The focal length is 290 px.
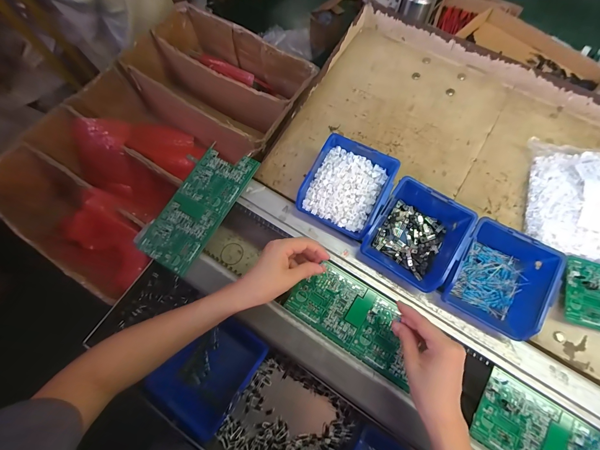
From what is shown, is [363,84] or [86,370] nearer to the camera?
[86,370]

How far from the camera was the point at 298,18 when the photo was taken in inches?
63.13

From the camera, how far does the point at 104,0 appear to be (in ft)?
2.090

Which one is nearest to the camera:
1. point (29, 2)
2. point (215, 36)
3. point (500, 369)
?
point (500, 369)

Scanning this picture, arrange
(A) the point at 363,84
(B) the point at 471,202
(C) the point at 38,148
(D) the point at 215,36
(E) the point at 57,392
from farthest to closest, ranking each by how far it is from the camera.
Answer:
(D) the point at 215,36 > (C) the point at 38,148 > (A) the point at 363,84 > (B) the point at 471,202 > (E) the point at 57,392

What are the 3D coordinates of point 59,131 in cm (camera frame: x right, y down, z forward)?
(-51.3, -20.0, 62.3)

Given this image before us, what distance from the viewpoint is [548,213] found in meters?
0.445

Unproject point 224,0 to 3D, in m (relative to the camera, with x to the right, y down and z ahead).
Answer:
(-0.352, -1.043, 1.356)

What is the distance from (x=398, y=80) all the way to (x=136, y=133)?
52.6 centimetres

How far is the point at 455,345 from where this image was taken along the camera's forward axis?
1.041 ft

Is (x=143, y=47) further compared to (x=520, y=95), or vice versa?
(x=143, y=47)

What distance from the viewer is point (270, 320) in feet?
1.415

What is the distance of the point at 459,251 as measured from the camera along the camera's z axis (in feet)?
1.310

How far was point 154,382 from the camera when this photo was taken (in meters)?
0.409

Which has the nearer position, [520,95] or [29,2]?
[520,95]

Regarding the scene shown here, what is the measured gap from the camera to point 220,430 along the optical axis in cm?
42.2

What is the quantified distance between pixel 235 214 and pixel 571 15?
2.176 meters

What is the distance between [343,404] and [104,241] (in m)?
0.556

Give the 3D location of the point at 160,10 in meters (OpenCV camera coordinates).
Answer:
(-0.353, -0.543, 0.740)

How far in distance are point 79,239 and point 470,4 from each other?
1370mm

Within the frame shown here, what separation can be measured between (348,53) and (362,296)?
455 mm

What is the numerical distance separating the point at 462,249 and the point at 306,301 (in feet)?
0.761

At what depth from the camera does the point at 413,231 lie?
0.464m
